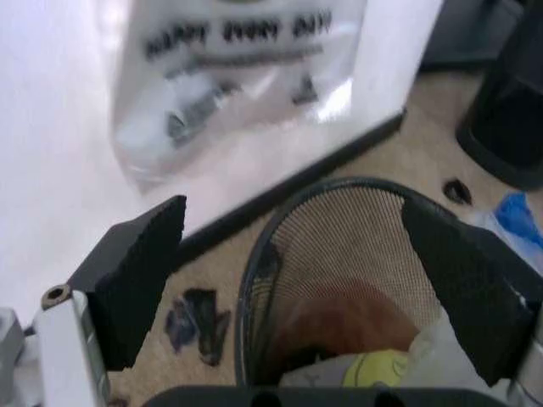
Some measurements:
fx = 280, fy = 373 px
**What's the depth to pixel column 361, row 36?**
It's about 47.0 centimetres away.

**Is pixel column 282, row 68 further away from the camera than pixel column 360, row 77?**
No

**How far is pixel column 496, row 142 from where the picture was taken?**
Looks like 65.1 centimetres.

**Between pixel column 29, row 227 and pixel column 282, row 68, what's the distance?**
Around 32.1 centimetres.

